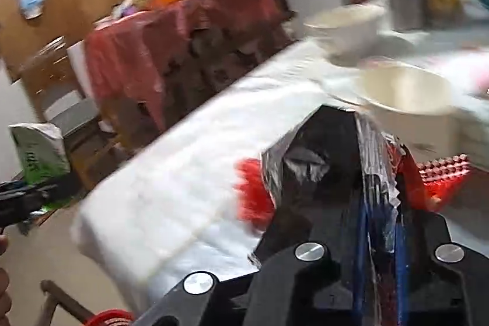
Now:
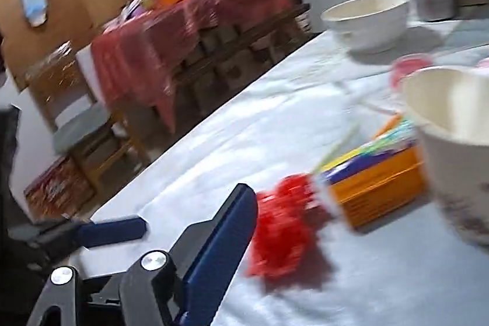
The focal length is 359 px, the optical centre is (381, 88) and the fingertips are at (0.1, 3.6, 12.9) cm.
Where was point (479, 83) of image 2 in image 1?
[417, 74]
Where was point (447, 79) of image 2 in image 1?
[394, 71]
